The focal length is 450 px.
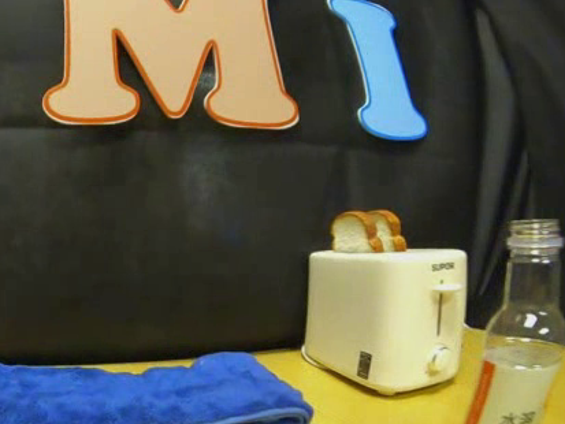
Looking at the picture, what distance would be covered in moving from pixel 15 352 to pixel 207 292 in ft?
0.878

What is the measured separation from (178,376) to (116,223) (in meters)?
0.223

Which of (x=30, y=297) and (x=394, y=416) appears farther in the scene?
(x=30, y=297)

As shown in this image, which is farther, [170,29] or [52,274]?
[170,29]

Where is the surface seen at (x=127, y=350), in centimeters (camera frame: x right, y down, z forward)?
(-19.1, 20.7, 51.7)

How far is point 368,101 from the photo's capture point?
66.9 centimetres

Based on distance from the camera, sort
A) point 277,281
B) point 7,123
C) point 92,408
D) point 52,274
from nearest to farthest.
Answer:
1. point 92,408
2. point 7,123
3. point 52,274
4. point 277,281

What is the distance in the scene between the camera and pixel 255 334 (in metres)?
0.588

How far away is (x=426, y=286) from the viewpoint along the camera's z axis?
0.421m

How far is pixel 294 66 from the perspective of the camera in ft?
2.002

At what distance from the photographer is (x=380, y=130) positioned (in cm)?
67.4

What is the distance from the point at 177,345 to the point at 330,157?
1.178 feet

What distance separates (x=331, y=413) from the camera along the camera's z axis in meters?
0.388

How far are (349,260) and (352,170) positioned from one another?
19.3 centimetres

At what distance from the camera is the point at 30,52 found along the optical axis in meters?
0.438

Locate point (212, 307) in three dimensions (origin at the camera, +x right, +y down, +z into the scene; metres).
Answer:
(-0.087, 0.140, 0.558)

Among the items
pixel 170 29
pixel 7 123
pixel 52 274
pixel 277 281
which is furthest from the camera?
pixel 277 281

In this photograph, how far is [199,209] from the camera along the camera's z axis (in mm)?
540

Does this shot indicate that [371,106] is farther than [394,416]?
Yes

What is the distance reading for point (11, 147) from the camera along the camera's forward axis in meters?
0.432

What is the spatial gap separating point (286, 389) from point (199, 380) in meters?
0.085

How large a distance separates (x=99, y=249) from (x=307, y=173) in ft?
0.993

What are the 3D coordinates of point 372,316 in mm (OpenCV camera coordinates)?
(102, 115, 447)
